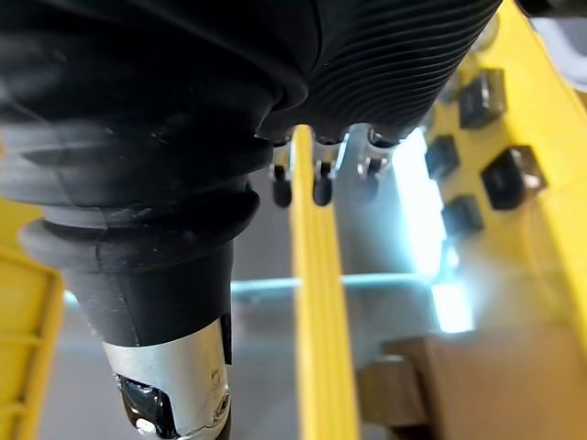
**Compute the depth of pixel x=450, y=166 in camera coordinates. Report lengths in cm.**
88.6

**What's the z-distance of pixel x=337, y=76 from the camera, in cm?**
7.1

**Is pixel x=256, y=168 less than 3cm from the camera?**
Nope.

